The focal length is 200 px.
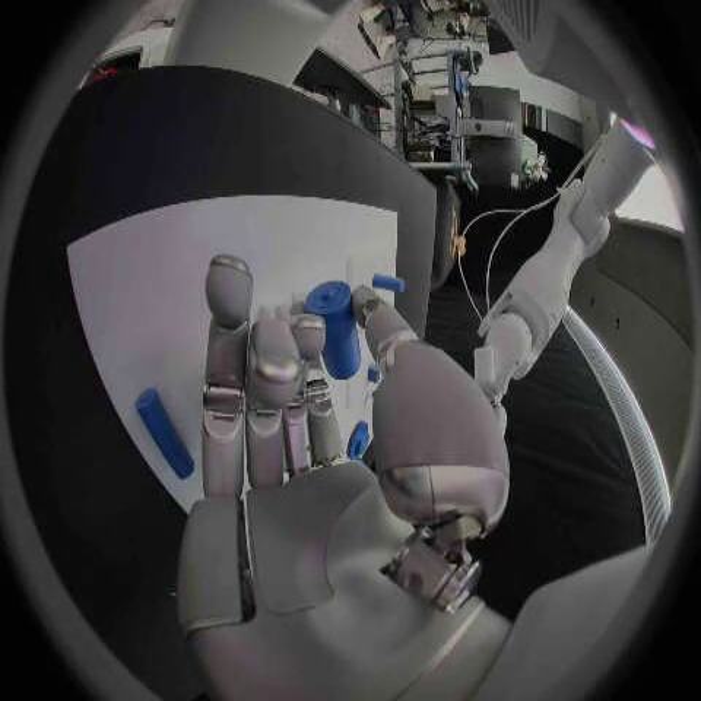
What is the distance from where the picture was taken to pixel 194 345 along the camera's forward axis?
0.11m

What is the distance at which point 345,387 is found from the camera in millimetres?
282

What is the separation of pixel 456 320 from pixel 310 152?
223.4cm

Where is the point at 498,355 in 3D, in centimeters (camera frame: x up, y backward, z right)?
(-0.7, -25.4, 24.3)

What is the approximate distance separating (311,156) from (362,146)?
0.332 feet

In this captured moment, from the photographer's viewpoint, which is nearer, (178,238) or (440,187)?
(178,238)

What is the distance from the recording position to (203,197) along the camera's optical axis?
9.0cm

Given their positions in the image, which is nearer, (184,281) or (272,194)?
(184,281)

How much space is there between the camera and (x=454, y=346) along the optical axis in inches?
63.68

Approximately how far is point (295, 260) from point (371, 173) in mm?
172

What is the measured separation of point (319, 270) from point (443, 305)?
249.1 cm

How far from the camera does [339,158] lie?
0.18m

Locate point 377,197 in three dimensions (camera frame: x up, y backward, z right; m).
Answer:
(0.181, -0.257, 0.049)

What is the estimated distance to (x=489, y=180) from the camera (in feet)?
2.84

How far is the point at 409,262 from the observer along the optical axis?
42.6 centimetres

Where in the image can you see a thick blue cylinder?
(339, 327)

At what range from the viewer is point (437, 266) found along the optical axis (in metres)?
1.34

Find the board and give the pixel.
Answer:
[145,278]

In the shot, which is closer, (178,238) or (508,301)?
(178,238)
